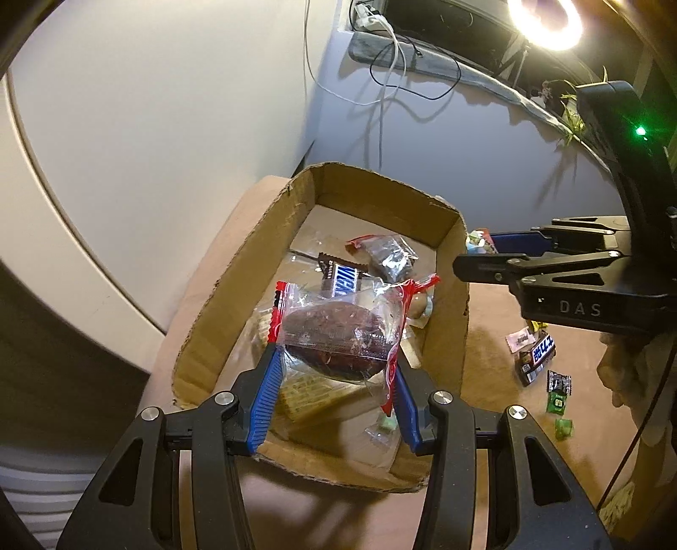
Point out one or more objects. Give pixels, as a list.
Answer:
- cardboard box (453, 271)
- clear red-edged packet (338, 329)

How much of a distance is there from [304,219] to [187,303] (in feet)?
0.493

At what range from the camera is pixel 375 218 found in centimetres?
29.2

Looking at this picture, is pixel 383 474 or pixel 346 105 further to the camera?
pixel 346 105

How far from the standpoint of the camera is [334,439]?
17.0 cm

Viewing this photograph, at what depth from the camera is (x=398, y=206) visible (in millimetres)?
271

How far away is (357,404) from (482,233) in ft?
0.536

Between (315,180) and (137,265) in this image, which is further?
(315,180)

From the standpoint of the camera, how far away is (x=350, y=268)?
0.189 metres

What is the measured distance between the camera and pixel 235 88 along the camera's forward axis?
19.3 centimetres

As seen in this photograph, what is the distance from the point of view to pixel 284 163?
45.1 cm

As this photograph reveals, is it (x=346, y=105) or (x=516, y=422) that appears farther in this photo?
(x=346, y=105)

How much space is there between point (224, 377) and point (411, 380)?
15.4cm

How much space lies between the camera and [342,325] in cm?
10.5

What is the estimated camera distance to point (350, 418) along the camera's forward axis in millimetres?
181

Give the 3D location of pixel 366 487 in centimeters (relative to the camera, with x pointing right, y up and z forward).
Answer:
(1.7, -11.0, 10.6)

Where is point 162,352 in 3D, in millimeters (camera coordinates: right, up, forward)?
(-153, -63, 186)

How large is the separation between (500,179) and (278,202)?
0.686m
